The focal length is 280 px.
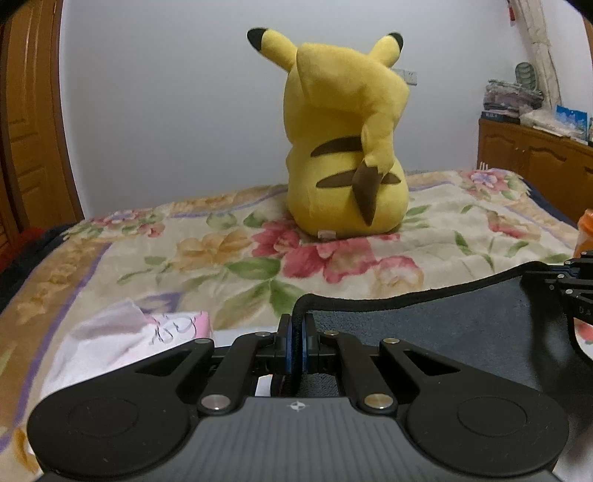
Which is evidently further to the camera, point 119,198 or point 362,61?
point 119,198

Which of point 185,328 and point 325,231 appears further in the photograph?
point 325,231

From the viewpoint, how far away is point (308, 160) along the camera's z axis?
45.5 cm

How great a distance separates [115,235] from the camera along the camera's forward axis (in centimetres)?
51.1

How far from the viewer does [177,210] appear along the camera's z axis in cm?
64.4

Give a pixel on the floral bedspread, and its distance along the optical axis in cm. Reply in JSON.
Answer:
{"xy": [222, 252], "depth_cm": 46.9}

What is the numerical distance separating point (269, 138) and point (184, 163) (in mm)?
466

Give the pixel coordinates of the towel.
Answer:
(437, 326)

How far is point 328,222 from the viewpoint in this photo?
1.495ft

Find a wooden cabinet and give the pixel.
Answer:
[537, 163]

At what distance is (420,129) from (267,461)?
1714 mm

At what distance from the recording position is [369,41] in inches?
43.58

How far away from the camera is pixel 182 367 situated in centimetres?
7.3

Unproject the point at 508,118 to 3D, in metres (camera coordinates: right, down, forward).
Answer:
(1.232, -0.813, 1.121)

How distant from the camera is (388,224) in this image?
463 mm

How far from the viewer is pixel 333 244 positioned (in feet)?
1.433

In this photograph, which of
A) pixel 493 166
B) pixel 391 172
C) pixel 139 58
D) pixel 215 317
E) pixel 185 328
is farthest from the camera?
pixel 493 166

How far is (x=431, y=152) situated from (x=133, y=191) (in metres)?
1.769

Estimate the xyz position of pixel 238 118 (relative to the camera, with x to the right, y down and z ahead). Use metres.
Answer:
(-0.308, -0.695, 1.242)

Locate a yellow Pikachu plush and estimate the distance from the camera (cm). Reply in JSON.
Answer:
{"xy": [345, 148], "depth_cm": 42.5}

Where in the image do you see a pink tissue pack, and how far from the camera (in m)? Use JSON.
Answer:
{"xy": [122, 334], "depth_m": 0.170}

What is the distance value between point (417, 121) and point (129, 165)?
1645 mm
